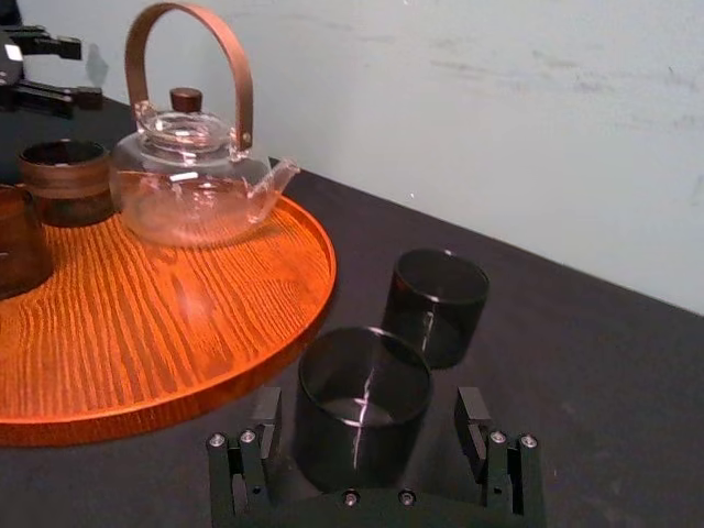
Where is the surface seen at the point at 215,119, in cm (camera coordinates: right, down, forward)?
(-12.2, -13.2, 37.6)

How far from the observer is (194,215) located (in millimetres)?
360

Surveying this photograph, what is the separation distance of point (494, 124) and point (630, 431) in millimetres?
309

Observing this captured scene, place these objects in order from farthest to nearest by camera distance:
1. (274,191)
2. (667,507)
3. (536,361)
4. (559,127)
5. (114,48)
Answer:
(114,48) > (559,127) > (274,191) > (536,361) > (667,507)

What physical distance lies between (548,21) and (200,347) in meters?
0.401

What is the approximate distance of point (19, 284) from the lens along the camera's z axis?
303 mm

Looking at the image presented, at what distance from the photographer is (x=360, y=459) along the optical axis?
0.649 ft

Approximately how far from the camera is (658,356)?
1.125 feet

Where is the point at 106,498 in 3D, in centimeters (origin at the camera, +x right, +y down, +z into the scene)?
(-11.7, 10.8, 20.2)

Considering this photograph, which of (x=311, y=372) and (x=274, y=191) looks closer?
(x=311, y=372)

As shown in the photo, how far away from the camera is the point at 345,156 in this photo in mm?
559

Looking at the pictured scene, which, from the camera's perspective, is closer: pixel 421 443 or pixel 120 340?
pixel 421 443

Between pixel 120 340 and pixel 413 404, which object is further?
pixel 120 340

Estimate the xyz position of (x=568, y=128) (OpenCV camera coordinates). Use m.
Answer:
(0.205, -0.137, 0.412)

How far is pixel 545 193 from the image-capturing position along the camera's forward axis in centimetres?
44.8

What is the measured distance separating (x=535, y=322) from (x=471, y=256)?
0.105 metres

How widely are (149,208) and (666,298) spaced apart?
490mm

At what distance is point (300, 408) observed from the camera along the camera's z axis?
0.209 m

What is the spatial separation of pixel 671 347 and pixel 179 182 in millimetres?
425

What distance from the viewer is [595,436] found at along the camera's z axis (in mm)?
268

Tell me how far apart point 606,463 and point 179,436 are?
0.244 metres

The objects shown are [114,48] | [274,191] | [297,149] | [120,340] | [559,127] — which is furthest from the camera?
[114,48]

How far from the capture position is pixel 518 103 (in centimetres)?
42.6
